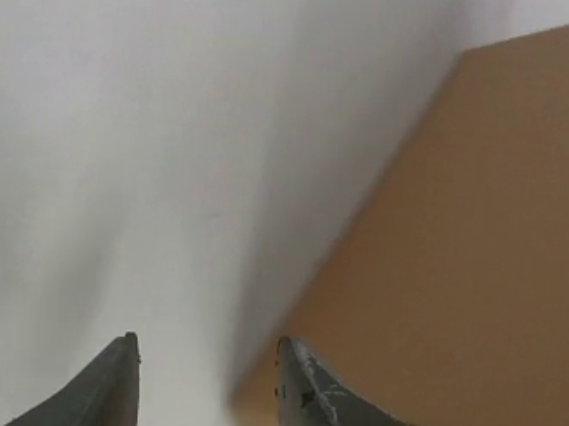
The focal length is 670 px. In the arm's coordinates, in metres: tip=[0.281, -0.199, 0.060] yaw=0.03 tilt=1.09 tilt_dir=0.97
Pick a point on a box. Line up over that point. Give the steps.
Box: at (568, 236)
Going straight down, the gripper lands at: (53, 326)
Gap right in the picture ~ 0.131 m
Gap up in the picture ~ 0.023 m
Picture right, in the arm's axes = (cos(yaw), sin(yaw)) = (cos(0.03), sin(0.03)) = (1.000, 0.030)
Picture up, in the arm's axes = (-sin(yaw), cos(yaw)) = (-0.030, 1.000)
Move = gap right * picture right + gap up * picture up = 0.131 * (1.000, 0.030) + 0.023 * (-0.030, 1.000) = (0.130, 0.027) m
New position = tip + move = (0.281, -0.199) + (0.130, 0.027) = (0.411, -0.172) m
Distance to move = sqrt(0.130**2 + 0.027**2) = 0.133 m
Lined up before the move (within 0.02 m)? 0.133 >= 0.02, so no
